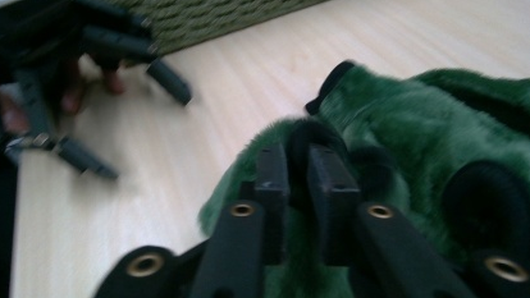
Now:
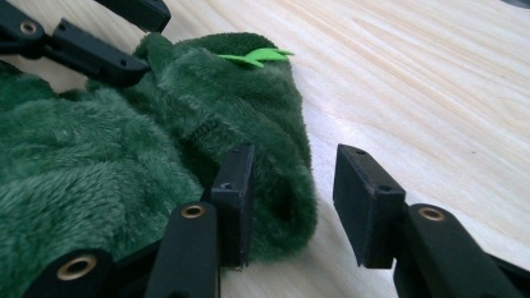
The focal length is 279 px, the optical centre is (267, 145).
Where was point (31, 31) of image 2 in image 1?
moved
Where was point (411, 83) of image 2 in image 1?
out of view
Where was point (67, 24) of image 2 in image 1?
moved
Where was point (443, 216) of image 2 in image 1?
on the gripper
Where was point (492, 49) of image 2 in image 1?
out of view
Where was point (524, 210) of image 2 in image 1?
out of view
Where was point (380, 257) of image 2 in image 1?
on the gripper
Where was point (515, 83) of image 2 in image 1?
out of view
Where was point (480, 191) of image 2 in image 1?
out of view
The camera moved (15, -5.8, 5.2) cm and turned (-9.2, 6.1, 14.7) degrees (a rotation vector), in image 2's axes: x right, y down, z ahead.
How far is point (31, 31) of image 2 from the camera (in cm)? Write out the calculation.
Match in image 1: it moved, so can't triangulate
Estimated depth ≈ 11.7 cm
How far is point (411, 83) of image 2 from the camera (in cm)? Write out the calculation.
Match in image 1: out of view, so can't triangulate
Estimated depth ≈ 15.3 cm
